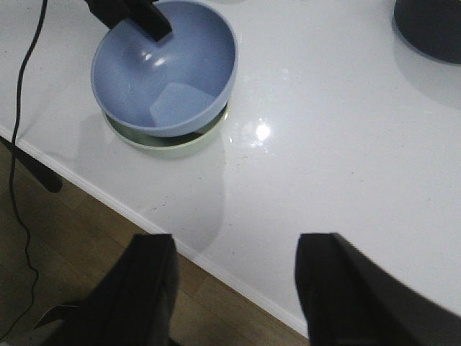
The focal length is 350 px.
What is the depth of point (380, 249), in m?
0.354
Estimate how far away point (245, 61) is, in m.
0.471
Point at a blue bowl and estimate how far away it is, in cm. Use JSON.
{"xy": [163, 88], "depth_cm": 42.2}
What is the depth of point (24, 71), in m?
0.466
